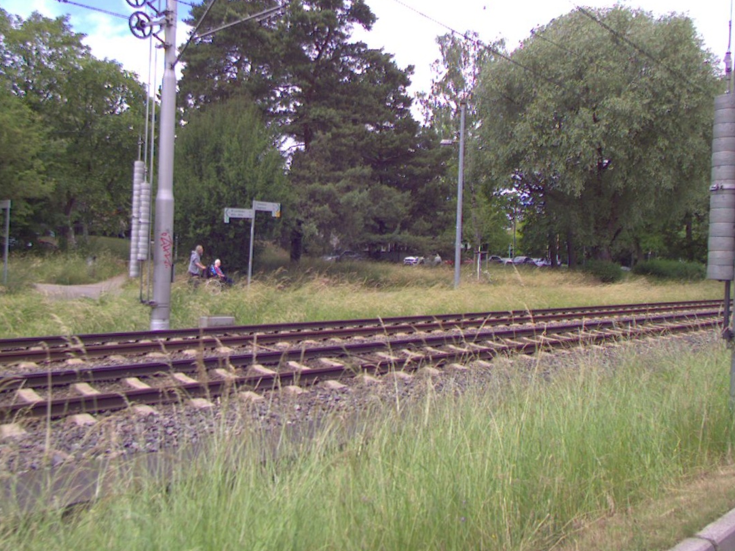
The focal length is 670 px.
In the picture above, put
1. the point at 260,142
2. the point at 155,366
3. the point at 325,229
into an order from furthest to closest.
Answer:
1. the point at 325,229
2. the point at 260,142
3. the point at 155,366

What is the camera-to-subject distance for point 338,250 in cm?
2932

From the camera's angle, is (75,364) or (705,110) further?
(705,110)

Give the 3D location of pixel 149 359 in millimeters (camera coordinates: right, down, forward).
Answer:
(-3134, 1163, 9426)

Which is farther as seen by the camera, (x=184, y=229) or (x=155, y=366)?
(x=184, y=229)

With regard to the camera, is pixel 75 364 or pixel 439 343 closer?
pixel 75 364

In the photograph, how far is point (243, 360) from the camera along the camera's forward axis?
31.1ft

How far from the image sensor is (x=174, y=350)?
10.5 metres

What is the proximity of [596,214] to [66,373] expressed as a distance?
40.5m

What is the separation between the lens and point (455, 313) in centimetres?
1867

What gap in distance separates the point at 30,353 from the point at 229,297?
959cm

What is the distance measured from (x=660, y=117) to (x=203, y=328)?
112 feet

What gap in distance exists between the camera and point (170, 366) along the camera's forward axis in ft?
28.4

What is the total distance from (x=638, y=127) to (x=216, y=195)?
2552 cm

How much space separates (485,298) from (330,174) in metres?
8.58

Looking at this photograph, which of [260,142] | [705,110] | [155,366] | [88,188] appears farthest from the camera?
[705,110]

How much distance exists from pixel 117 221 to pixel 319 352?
41.5m

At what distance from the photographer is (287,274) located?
26.7m

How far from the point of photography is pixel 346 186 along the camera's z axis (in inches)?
1204

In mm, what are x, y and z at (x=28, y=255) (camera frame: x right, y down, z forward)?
(-16799, -937, 31819)

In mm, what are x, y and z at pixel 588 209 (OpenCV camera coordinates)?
(13598, -3980, 43867)

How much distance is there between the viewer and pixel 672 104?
1558 inches

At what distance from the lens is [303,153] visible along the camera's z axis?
2869cm
